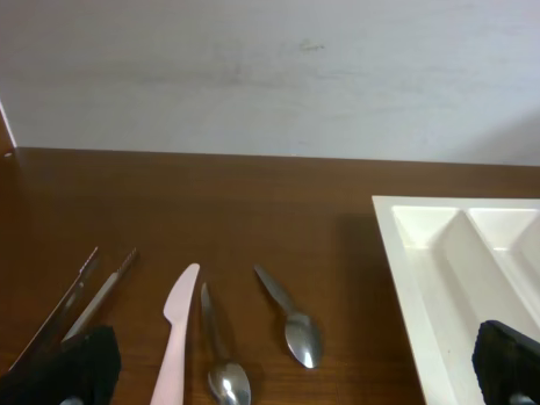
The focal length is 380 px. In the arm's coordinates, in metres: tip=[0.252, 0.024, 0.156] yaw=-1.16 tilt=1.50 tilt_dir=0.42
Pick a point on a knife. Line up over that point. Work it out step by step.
Knife: pixel (171, 392)
Going straight down, the gripper lands: below the image
Error right in the image ~ -0.087 m
Error up in the image ~ 0.094 m
Image right, in the arm's axes = (cos(yaw), sin(yaw)) = (cos(-1.16), sin(-1.16)) = (0.399, -0.917)
Image up, in the arm's axes = (-sin(yaw), cos(yaw)) = (0.917, 0.399)
Move = error right * image right + error up * image up = -0.087 * (0.399, -0.917) + 0.094 * (0.917, 0.399) = (0.051, 0.117) m
New position = tip + move = (0.252, 0.024) + (0.051, 0.117) = (0.303, 0.141) m
Length of the move = sqrt(0.051**2 + 0.117**2) = 0.128 m
Lined up before moving (within 0.02 m)? 0.128 >= 0.02, so no
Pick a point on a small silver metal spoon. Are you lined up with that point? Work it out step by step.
Small silver metal spoon: pixel (302, 331)
Going straight down, the gripper lands: below the image
Error right in the image ~ 0.005 m
Error up in the image ~ 0.136 m
Image right, in the arm's axes = (cos(yaw), sin(yaw)) = (cos(-1.16), sin(-1.16)) = (0.399, -0.917)
Image up, in the arm's axes = (-sin(yaw), cos(yaw)) = (0.917, 0.399)
Move = error right * image right + error up * image up = 0.005 * (0.399, -0.917) + 0.136 * (0.917, 0.399) = (0.127, 0.050) m
New position = tip + move = (0.252, 0.024) + (0.127, 0.050) = (0.379, 0.074) m
Length of the move = sqrt(0.127**2 + 0.050**2) = 0.136 m
Lined up (within 0.02 m)? 0.136 >= 0.02, so no
